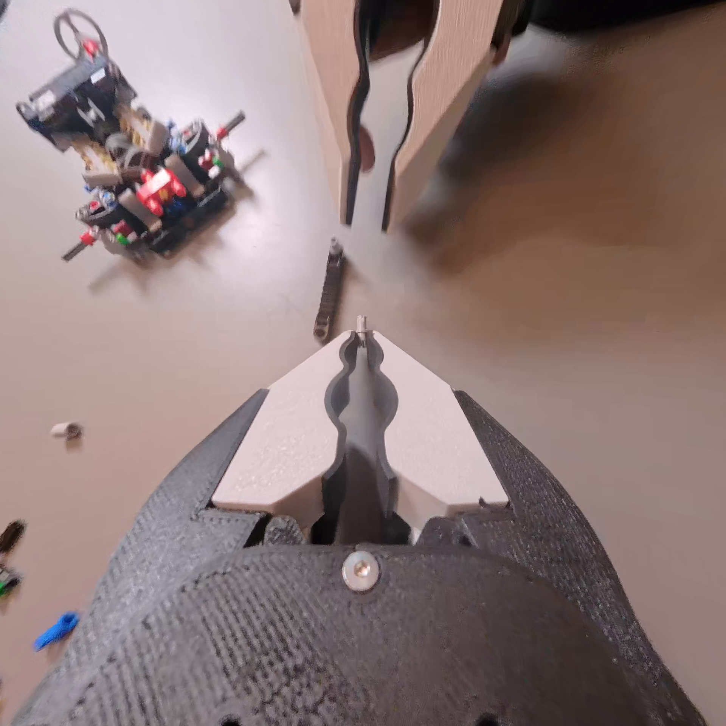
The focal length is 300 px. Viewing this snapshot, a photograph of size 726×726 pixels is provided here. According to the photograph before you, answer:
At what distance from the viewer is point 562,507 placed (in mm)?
64

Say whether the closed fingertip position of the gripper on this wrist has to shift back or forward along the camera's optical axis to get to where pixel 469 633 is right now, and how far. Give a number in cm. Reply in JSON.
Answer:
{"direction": "back", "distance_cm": 10.9}

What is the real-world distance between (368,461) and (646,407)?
5.17 inches

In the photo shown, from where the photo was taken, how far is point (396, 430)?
3.24 inches

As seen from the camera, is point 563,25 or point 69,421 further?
point 563,25

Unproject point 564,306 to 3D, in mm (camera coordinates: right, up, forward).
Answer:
(103, 29, 155)

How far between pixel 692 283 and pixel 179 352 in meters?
0.269

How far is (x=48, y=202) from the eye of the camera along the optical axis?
0.670 ft

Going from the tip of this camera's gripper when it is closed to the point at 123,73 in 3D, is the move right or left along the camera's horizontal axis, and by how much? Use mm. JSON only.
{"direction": "left", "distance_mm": 178}

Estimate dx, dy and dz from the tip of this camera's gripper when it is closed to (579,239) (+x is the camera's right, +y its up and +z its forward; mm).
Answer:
(115, 51, 10)

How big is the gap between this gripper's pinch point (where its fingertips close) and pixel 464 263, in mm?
70

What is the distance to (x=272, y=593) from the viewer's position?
4.7cm

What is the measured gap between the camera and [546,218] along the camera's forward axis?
0.548 ft

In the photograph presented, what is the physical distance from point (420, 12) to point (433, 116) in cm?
7.1

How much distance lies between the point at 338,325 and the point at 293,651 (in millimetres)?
137

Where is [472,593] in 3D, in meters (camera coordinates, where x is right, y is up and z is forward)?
(0.017, -0.036, 0.048)

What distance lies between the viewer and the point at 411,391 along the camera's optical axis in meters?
0.096

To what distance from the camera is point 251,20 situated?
22.5cm

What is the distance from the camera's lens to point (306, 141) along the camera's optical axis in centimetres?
19.5

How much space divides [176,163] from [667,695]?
248mm

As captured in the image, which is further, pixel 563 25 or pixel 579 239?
pixel 563 25

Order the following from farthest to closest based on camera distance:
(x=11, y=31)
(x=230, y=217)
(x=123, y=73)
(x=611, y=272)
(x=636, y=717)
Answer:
(x=11, y=31) > (x=123, y=73) > (x=230, y=217) > (x=611, y=272) > (x=636, y=717)

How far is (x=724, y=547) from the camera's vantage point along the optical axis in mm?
125

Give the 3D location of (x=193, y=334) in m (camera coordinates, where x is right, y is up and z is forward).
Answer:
(-0.096, 0.016, 0.172)

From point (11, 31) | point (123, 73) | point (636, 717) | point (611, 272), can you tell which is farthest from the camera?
point (11, 31)

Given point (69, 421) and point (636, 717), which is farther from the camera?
point (69, 421)

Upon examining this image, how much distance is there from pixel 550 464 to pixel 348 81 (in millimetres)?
174
